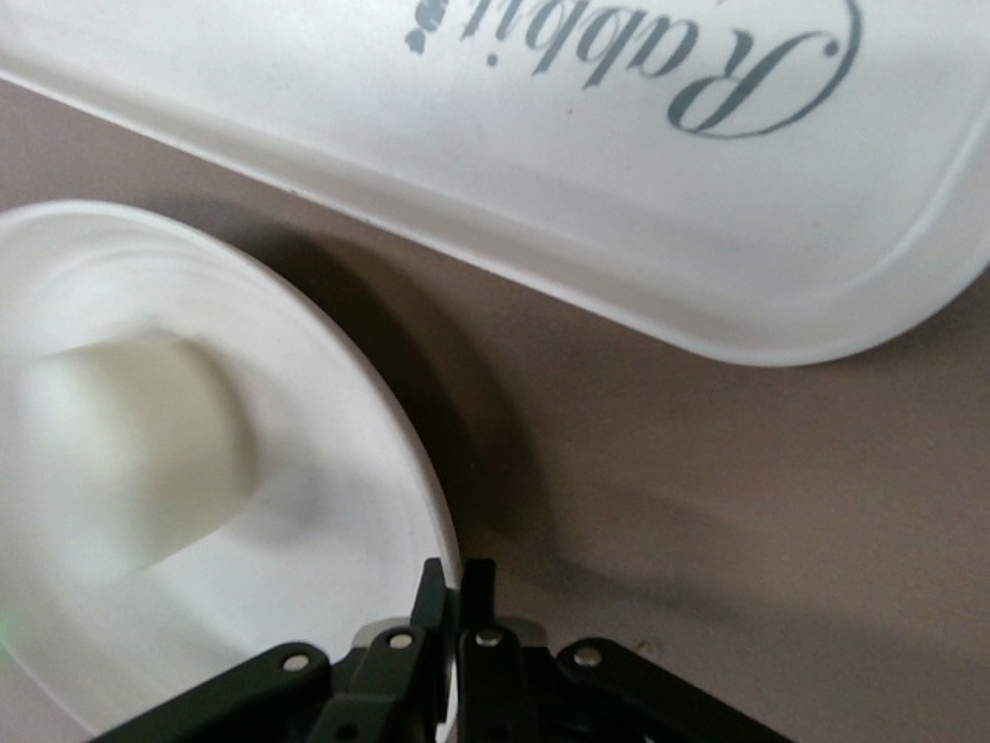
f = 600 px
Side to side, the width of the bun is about 6.3 centimetres.
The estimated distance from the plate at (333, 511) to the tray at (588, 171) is 12.1 centimetres.
